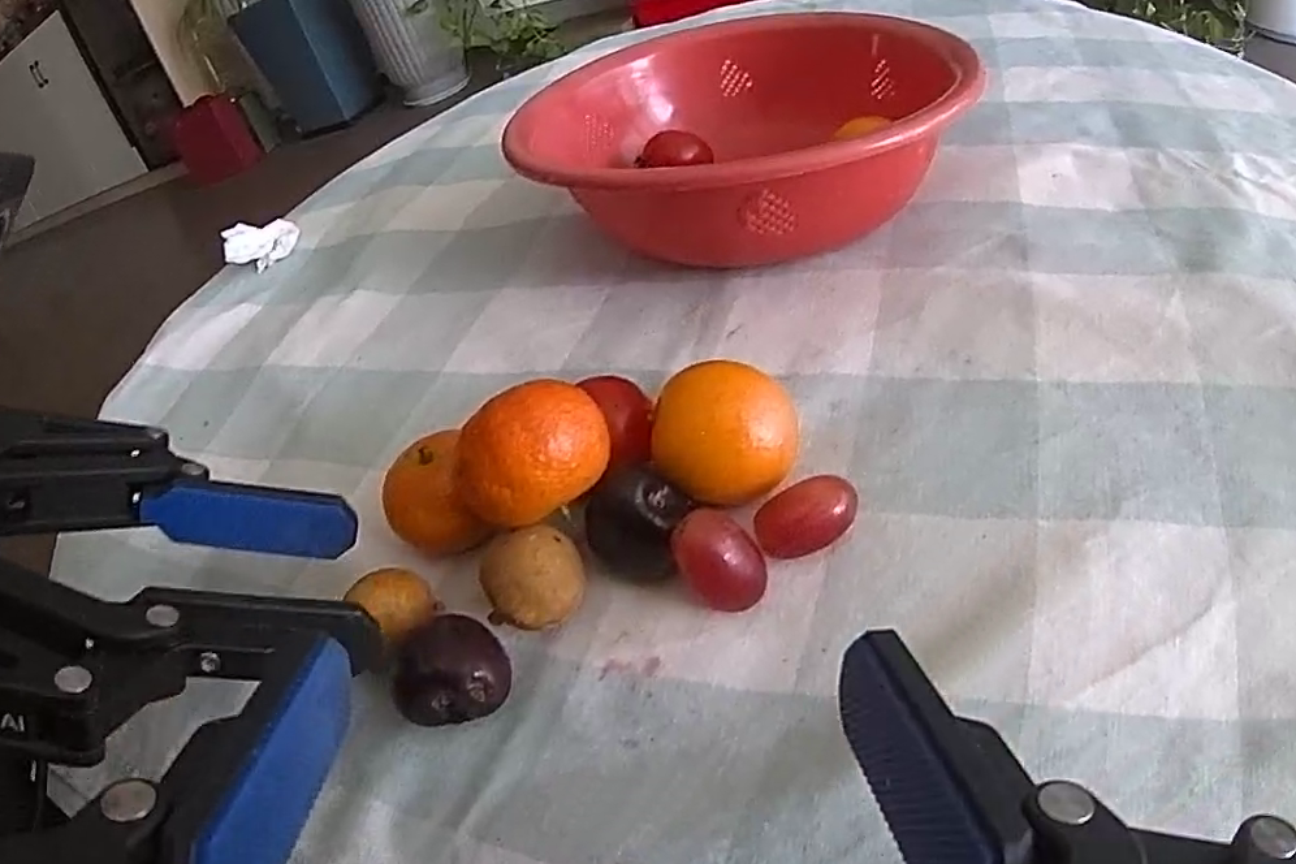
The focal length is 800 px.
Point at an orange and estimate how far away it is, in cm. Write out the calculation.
Position in the image: (728, 418)
Endpoints: (653, 433), (798, 433)
Apparent size = 798 - 653 = 145 px
Real size ≈ 3.7 cm
Depth = focal length * real size / apparent size = 800 * 3.7 / 145 = 20.4 cm
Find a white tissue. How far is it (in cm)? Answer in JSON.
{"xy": [250, 242], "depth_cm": 44.1}
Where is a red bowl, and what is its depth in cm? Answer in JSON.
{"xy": [764, 90], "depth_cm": 36.7}
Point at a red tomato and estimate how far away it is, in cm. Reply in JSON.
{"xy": [685, 142], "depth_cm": 34.0}
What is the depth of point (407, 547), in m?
0.243
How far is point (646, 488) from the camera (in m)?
0.198
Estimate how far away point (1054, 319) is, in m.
0.224
